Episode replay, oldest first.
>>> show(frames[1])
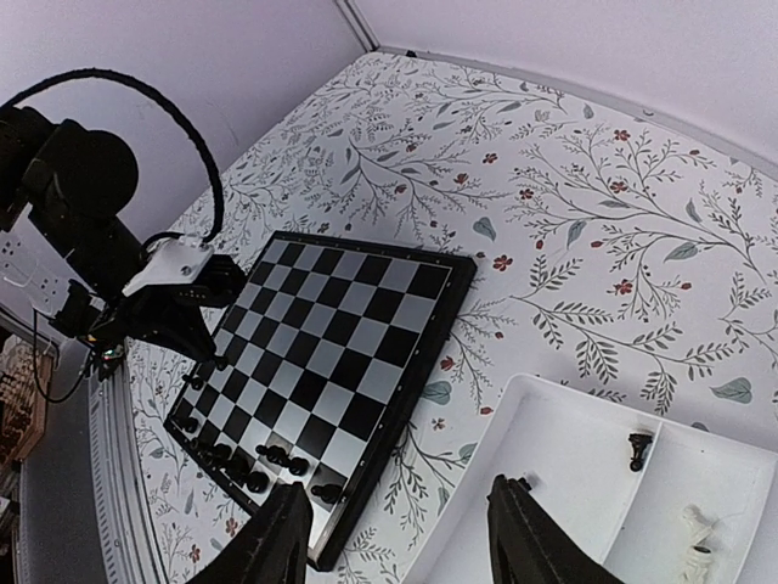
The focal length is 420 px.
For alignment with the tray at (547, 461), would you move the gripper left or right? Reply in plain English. I'd say right.
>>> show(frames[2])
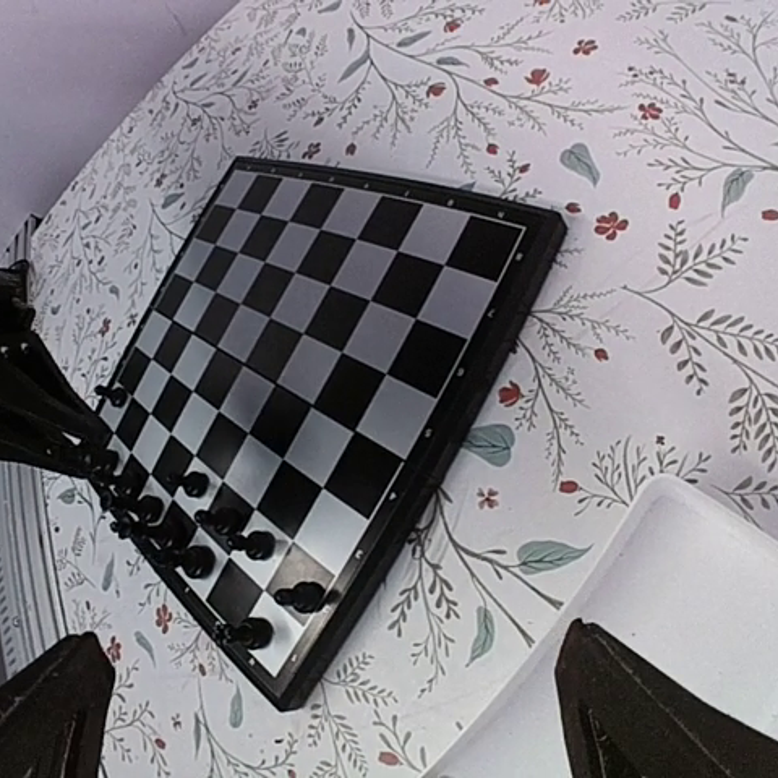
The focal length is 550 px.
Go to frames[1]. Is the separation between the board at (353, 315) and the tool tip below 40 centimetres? Yes.
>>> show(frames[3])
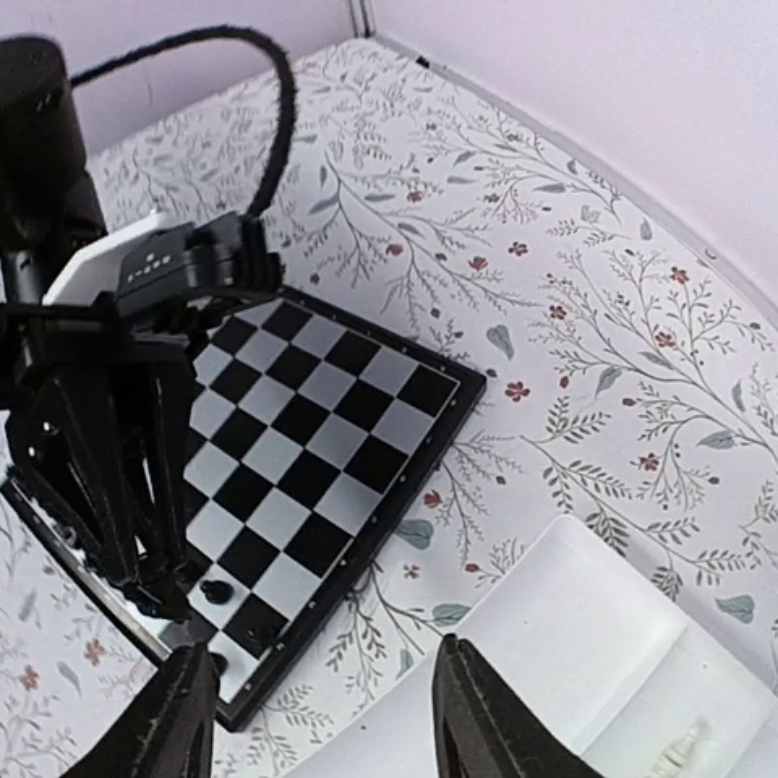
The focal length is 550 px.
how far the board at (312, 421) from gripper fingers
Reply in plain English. Looks like 28.6 centimetres.
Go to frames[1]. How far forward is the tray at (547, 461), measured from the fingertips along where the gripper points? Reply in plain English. Around 11.1 centimetres to go.
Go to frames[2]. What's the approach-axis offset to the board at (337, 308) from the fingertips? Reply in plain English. The board at (337, 308) is 23.1 centimetres ahead.
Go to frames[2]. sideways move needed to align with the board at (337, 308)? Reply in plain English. Maybe 0.8 centimetres to the right.
